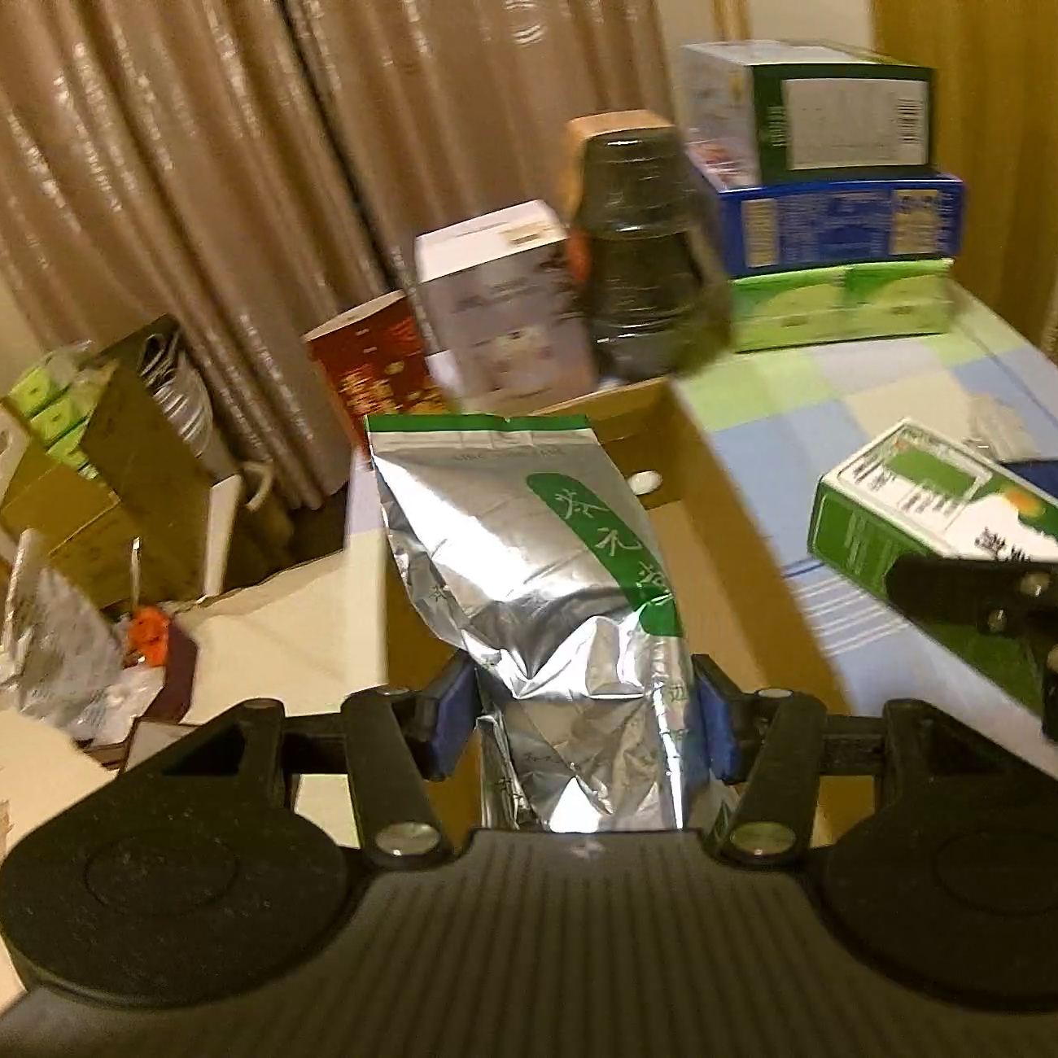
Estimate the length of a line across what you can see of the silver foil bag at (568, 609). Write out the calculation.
Real size ≈ 5.3 cm
Edges: (451, 644), (666, 582)
Size in the image = √((666 − 451)² + (644 − 582)²) = 224 px
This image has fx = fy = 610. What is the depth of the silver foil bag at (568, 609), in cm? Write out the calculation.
Distance = focal length × real size ÷ size in the image = 610 × 5.3 ÷ 224 = 14.4 cm
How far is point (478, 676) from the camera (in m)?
0.135
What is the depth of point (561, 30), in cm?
104.6
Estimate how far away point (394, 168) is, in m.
1.241
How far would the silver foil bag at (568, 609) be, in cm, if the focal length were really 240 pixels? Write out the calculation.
Distance = focal length × real size ÷ size in the image = 240 × 5.3 ÷ 224 = 5.7 cm
